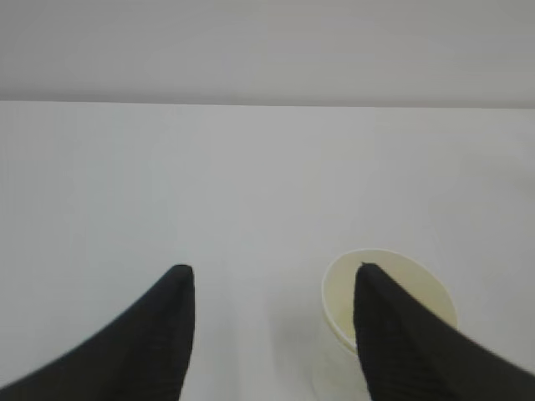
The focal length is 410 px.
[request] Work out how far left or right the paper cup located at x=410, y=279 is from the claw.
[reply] 0.081 m to the right or so.
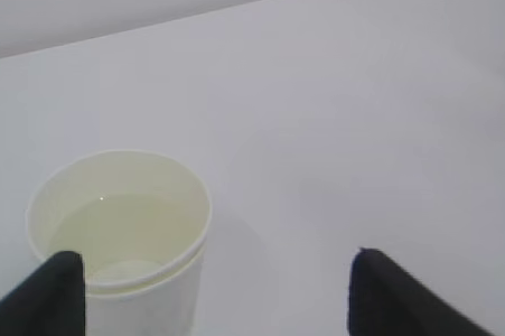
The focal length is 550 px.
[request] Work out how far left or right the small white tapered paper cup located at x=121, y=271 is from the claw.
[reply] 0.047 m to the left or so.
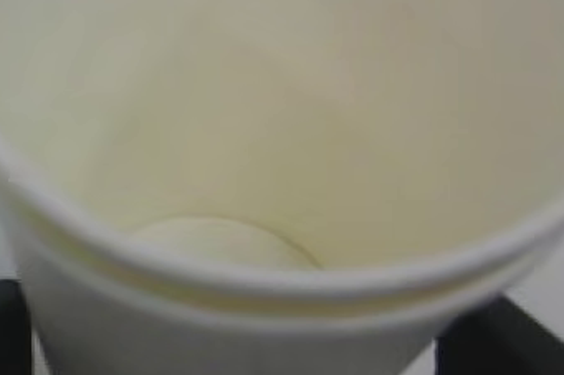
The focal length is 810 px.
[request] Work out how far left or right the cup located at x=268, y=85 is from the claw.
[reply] 0.006 m to the right or so.
